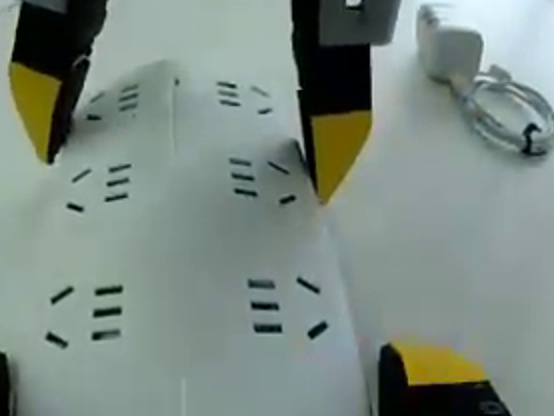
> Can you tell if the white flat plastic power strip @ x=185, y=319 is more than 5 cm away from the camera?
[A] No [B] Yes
[B] Yes
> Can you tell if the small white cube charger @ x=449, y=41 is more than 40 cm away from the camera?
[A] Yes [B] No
[B] No
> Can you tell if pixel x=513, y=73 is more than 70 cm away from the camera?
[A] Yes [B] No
[B] No
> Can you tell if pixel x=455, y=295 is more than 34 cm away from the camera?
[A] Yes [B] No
[B] No
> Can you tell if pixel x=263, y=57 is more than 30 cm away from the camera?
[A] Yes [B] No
[B] No
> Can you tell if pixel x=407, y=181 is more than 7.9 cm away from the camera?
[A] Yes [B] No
[A] Yes
